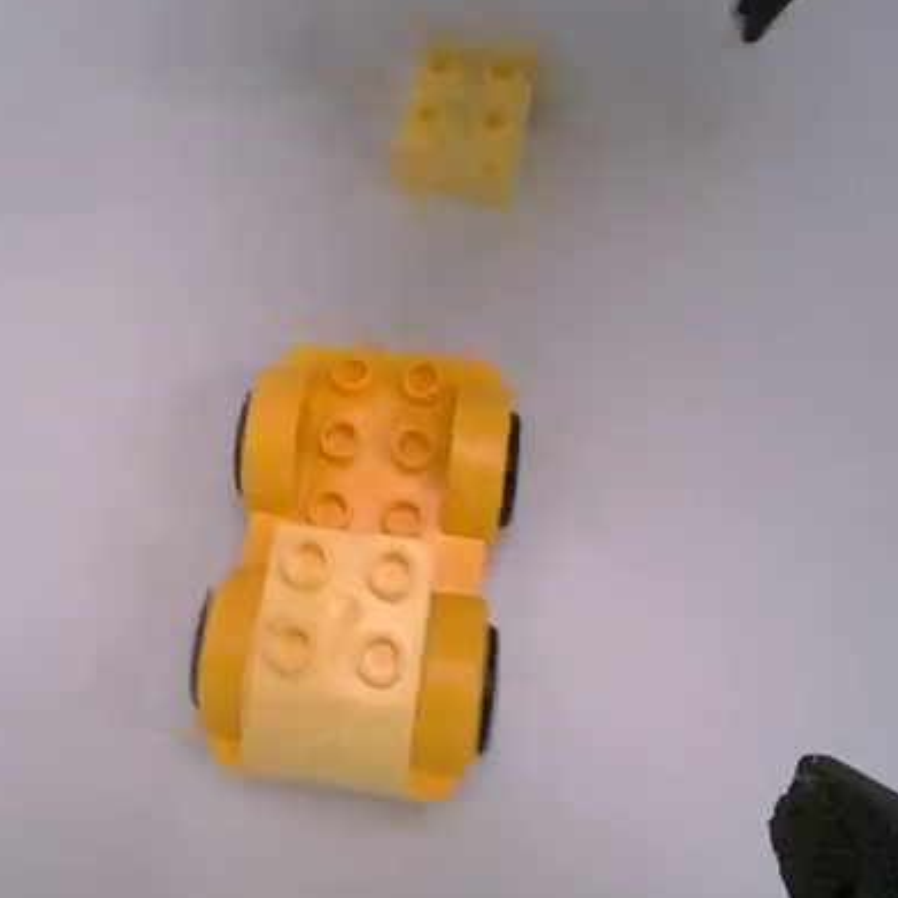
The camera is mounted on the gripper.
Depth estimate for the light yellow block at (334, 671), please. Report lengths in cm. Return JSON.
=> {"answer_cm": 16.5}
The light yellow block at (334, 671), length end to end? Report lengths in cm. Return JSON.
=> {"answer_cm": 4.8}
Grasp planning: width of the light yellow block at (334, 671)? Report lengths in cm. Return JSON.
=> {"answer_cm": 3.2}
